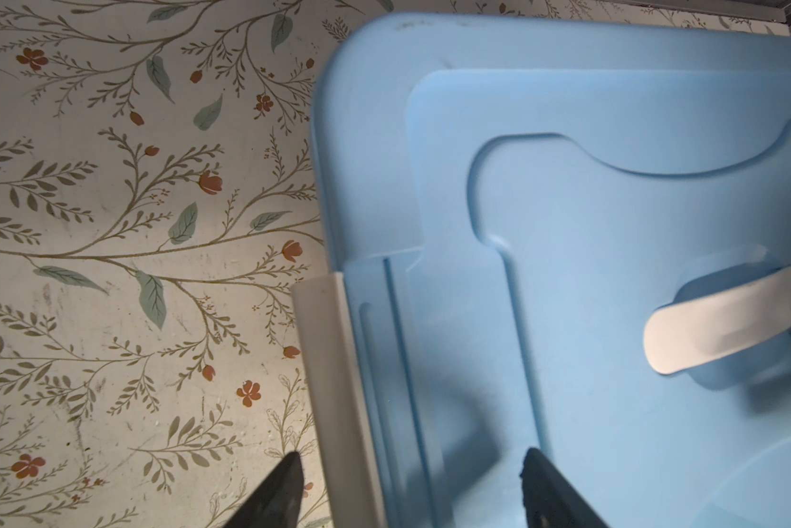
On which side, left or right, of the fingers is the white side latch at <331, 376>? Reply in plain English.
My answer: left.
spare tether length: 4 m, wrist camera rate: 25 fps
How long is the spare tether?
4 m
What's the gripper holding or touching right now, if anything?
Nothing clearly visible in its grip
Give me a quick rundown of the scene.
A light blue plastic lid with rounded corners and molded recesses fills the right side of the view, with a whitish clip along its left edge and a pale handle on top. It sits over a cream surface printed with vines, leaves and small reddish flowers. Two dark gripper fingertips show at the bottom edge.
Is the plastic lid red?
No, it's light blue.
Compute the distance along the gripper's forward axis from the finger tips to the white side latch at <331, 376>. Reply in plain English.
Something like 0.3 in.
